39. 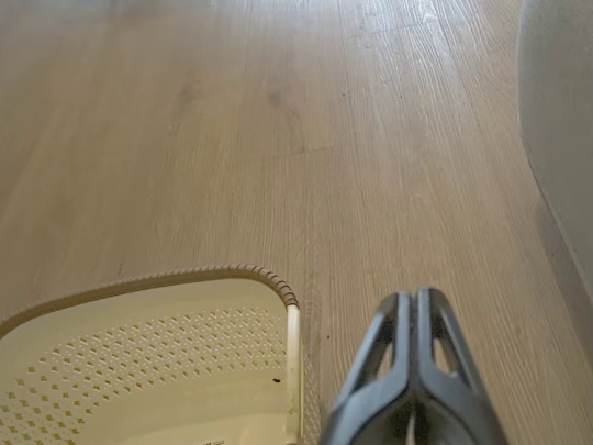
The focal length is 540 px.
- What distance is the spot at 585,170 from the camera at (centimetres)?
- 36.0 centimeters
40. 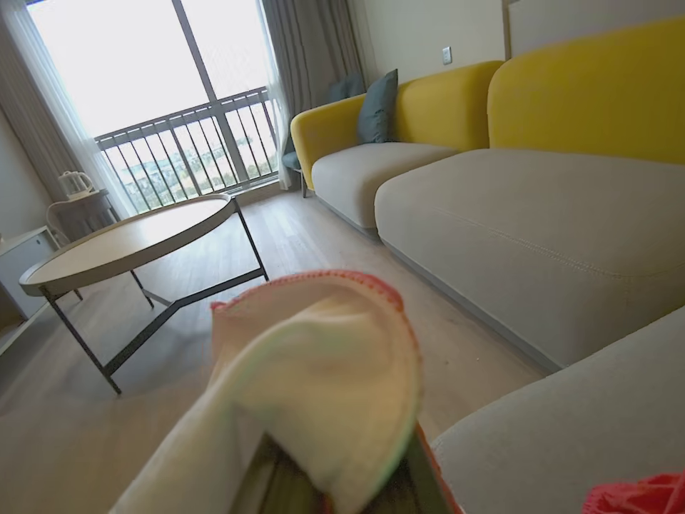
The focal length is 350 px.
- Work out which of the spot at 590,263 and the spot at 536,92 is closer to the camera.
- the spot at 590,263
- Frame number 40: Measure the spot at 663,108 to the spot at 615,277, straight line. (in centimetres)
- 66.1 centimeters
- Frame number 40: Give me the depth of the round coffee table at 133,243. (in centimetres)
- 111.4 centimeters
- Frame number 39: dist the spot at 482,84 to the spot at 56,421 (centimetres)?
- 67.7 centimeters
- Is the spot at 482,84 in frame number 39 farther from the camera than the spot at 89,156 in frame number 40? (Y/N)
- N
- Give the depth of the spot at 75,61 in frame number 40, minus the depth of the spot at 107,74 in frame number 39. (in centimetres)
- 167.4 centimeters
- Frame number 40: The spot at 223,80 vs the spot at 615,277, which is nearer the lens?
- the spot at 615,277
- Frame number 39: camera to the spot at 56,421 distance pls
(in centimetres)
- 55.8 centimeters
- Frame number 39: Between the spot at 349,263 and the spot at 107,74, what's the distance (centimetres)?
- 73.2 centimeters
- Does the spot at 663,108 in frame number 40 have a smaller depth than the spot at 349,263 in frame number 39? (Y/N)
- N
